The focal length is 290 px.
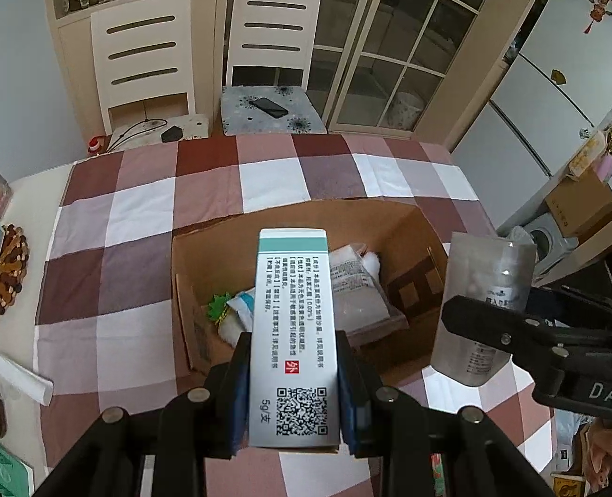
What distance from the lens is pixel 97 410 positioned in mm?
241

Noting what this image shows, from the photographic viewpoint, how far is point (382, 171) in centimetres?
54.0

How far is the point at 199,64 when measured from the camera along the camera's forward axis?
86.9 cm

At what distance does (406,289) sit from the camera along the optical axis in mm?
307

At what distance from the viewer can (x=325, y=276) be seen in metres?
0.122

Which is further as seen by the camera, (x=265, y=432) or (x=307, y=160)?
(x=307, y=160)

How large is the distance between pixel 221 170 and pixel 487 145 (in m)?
1.568

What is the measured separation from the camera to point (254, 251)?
10.69 inches

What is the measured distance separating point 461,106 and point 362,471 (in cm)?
183.3

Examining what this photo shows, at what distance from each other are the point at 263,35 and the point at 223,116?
41.3 cm

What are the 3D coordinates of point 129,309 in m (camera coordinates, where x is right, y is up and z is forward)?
(-0.226, -0.075, 0.314)

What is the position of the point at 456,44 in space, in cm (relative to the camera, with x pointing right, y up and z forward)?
(94.7, 128.9, 128.7)

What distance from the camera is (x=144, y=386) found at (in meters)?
0.274

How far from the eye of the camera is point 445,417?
6.8cm

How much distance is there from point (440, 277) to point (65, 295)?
1.543 ft

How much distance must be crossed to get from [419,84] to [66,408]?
2.149m

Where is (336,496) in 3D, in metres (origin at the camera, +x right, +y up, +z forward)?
(0.041, -0.300, 0.255)

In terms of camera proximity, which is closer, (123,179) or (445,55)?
(123,179)

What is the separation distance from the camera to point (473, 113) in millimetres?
1409

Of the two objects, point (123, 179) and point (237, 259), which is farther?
point (123, 179)

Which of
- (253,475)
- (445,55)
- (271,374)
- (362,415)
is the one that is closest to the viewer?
(362,415)

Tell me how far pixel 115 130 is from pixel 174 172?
73.9cm

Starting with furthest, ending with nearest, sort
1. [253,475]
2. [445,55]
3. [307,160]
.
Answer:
[445,55]
[307,160]
[253,475]
